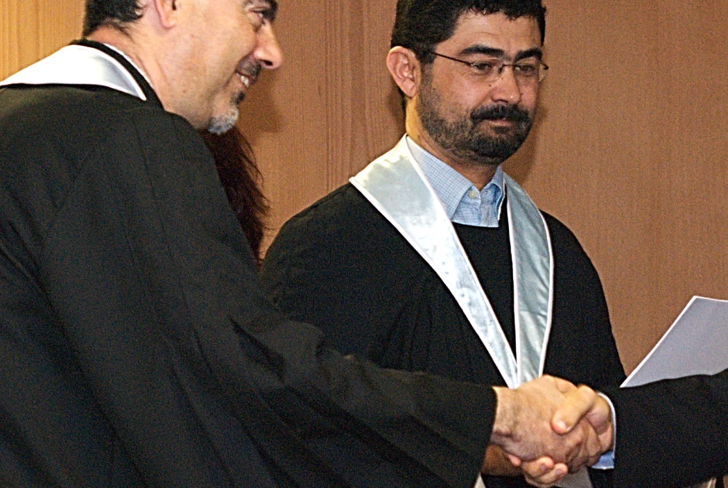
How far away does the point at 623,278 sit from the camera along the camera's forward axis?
444 cm

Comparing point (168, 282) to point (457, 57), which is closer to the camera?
point (168, 282)

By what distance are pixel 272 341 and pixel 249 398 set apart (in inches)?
3.0

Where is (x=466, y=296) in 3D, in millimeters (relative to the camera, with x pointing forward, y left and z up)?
(3225, -188, -96)

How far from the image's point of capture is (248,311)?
2.14m

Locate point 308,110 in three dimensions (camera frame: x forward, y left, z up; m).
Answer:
(4.28, 0.13, 0.32)

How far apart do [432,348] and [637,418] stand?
460mm

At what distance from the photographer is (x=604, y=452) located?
2.90m

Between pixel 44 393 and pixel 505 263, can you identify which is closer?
pixel 44 393

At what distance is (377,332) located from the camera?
3.19 meters

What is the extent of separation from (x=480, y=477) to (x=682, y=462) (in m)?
0.77

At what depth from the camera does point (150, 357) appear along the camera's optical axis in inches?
82.1

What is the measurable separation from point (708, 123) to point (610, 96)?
283 millimetres

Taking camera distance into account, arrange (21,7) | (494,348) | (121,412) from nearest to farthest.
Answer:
(121,412) < (494,348) < (21,7)

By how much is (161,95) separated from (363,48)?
1865 millimetres

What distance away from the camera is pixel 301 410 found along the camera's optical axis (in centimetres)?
213

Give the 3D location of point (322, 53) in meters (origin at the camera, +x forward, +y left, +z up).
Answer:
(4.29, 0.10, 0.45)

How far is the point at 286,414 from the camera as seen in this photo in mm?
2125

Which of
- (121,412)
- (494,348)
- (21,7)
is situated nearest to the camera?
(121,412)

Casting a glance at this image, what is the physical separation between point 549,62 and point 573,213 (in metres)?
0.38

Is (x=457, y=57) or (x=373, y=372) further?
(x=457, y=57)

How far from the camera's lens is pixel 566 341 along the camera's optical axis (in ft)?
11.0

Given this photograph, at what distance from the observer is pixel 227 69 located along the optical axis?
250cm
